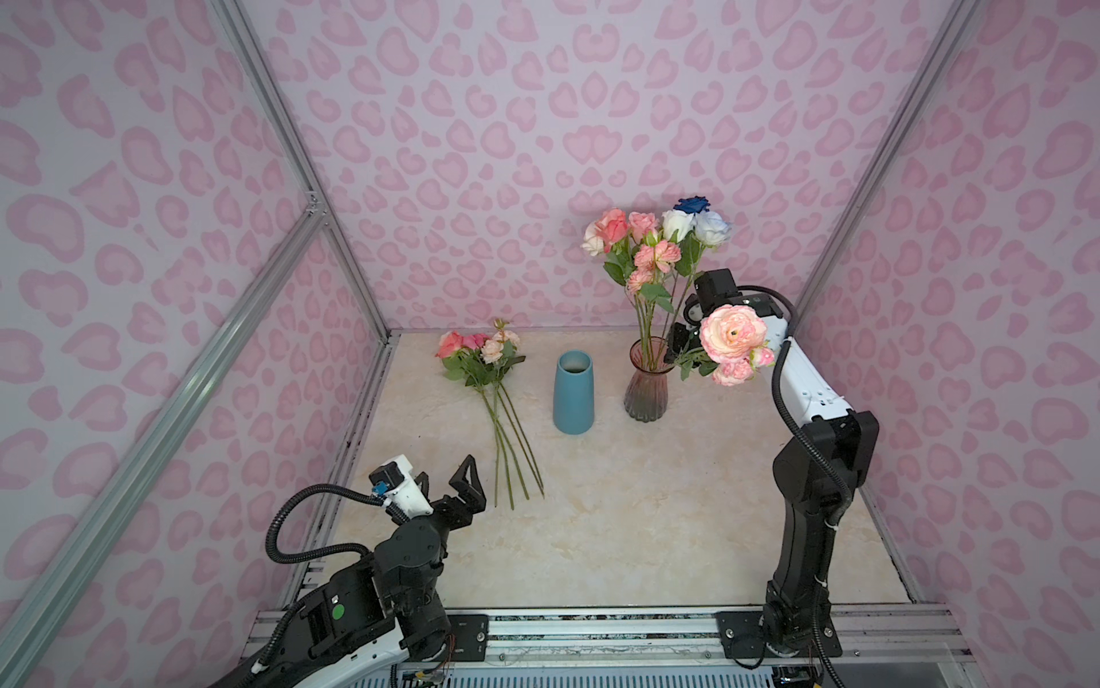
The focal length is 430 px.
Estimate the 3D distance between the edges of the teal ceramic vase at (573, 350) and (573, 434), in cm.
23.1
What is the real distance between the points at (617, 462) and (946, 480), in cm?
60.9
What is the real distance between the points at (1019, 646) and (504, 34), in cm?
129.8
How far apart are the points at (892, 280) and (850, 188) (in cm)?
22.5
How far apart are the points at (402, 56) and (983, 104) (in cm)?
98.5
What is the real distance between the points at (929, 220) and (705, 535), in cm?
74.1
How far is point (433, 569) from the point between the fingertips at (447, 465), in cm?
20.7
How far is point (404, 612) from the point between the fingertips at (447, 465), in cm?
22.1
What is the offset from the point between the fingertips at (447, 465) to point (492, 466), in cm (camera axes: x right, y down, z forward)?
3.2, 5.9, 24.8
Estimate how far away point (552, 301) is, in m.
1.20
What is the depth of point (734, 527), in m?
0.88
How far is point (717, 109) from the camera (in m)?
0.84
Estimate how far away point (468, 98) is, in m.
0.83
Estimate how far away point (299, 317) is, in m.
0.91
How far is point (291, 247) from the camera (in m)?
0.84
